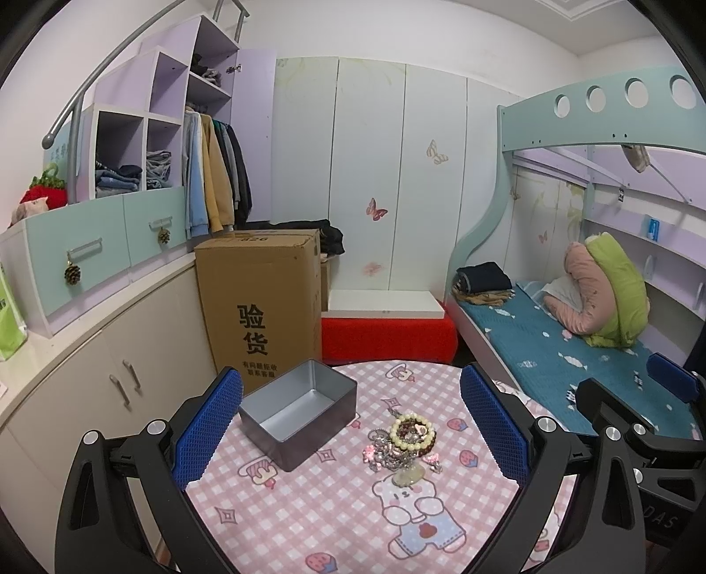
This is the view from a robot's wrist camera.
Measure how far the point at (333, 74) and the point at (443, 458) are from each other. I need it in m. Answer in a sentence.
The actual distance between the point at (333, 74) and the point at (443, 458) is close to 1.77 metres.
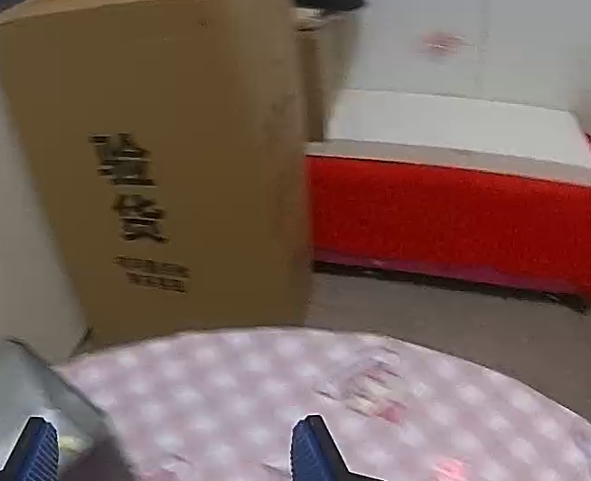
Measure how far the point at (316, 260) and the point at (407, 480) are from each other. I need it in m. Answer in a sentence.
The actual distance between the point at (316, 260) and the point at (407, 480) is close to 1.19 metres.
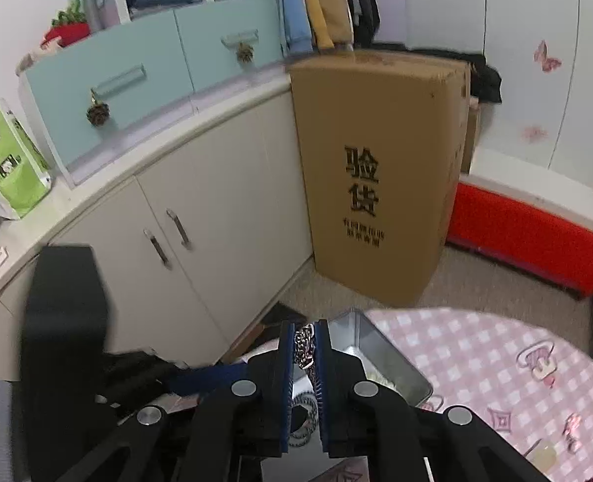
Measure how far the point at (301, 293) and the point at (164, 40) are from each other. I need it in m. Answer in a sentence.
The actual distance between the point at (301, 293) and the point at (164, 40) is close to 1.01 metres.
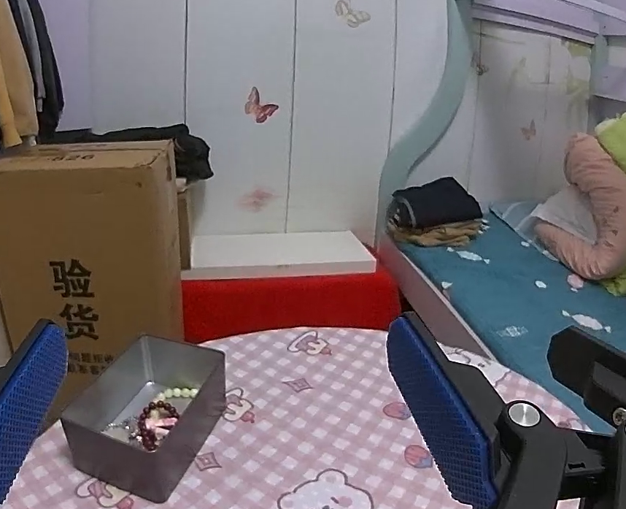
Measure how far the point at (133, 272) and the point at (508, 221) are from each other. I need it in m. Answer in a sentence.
The actual distance between the point at (133, 272) and the point at (508, 221) is close to 1.56 metres.
